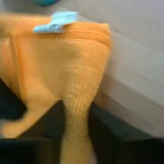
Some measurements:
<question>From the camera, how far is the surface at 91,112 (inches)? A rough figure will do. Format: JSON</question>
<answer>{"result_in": 4}</answer>
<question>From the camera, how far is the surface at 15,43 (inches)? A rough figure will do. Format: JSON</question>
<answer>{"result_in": 5}</answer>
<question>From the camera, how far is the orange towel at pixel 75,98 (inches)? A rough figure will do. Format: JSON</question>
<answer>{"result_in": 4}</answer>
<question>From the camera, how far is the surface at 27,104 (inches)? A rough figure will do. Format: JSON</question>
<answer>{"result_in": 5}</answer>
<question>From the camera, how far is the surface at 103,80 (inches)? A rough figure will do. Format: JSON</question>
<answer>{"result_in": 5}</answer>
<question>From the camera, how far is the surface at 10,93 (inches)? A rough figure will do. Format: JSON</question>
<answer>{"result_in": 5}</answer>
